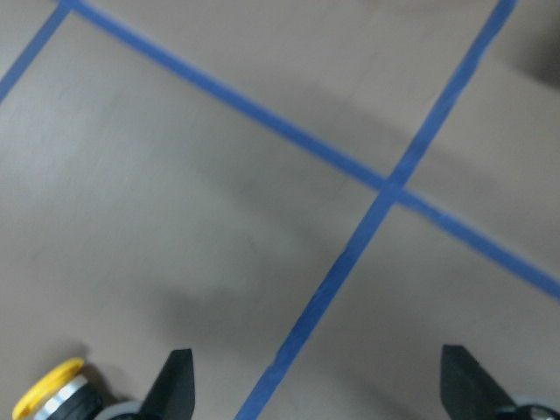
Q1. Distance, the spot at pixel (79, 405) to the spot at pixel (368, 192)? Measure in inches. Leave out the unit.
A1. 7.3

Q2. I want to know how far the spot at pixel (247, 142) is from the camera. Measure in inches. Leave out the unit.
A2. 9.6

Q3. What distance is the spot at pixel (265, 46) from the camera at? Measure in inches. Leave out the unit.
A3. 10.0

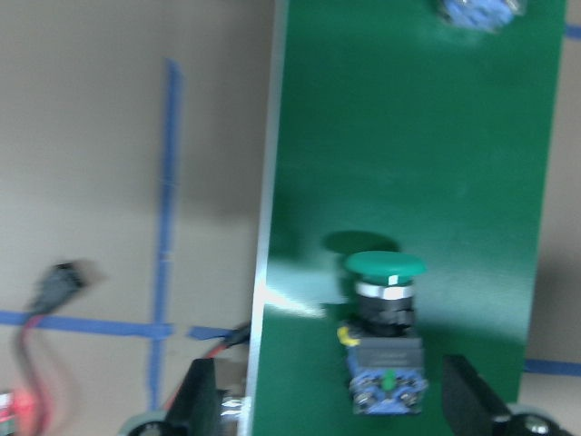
Q4. Distance, the spot at pixel (516, 162) to the spot at pixel (251, 163)? Measure in inches. Leave out the unit.
A4. 6.4

Q5. I want to know how far the spot at pixel (261, 225) is from the camera. Measure in inches. Leave out the unit.
A5. 8.6

Q6. What distance is the spot at pixel (304, 154) from the camera at? Measure in inches. Leave out the unit.
A6. 8.5

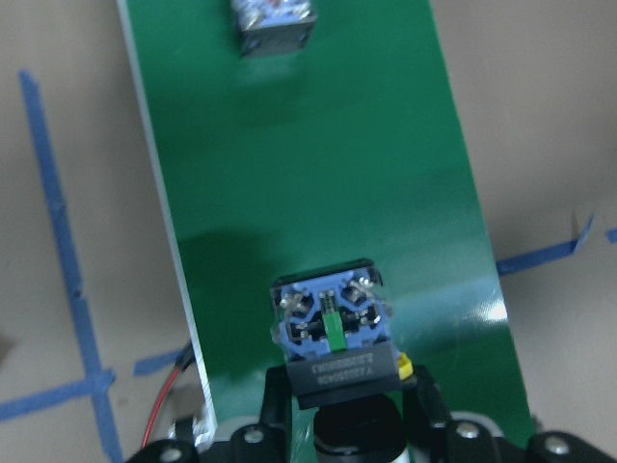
Q7. Distance, the spot at pixel (67, 305) to the spot at pixel (392, 280)? Measure in inches. Leave out the unit.
A7. 7.4

Q8. I want to know how far the spot at pixel (589, 81) is from the camera. Measure in inches. Leave out the unit.
A8. 12.7

Q9. What distance is the spot at pixel (475, 201) from the camera at? Measure in inches. Leave out the unit.
A9. 8.7

